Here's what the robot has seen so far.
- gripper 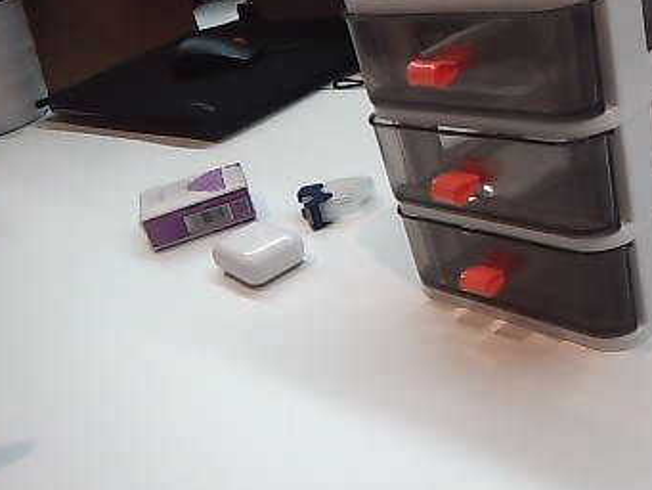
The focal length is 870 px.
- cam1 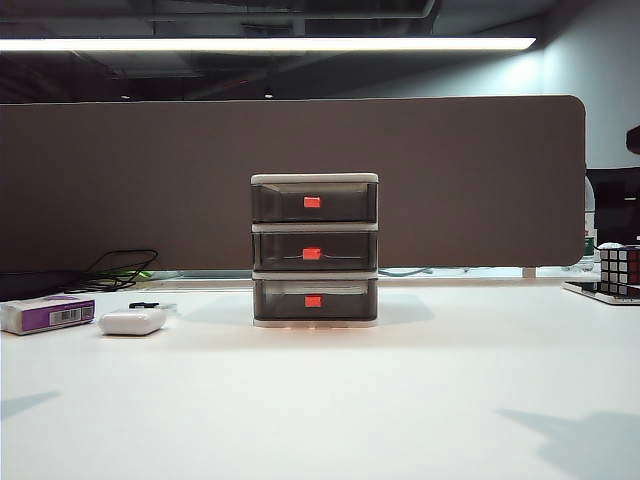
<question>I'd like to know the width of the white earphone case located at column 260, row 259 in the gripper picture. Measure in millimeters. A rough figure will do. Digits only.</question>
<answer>48</answer>
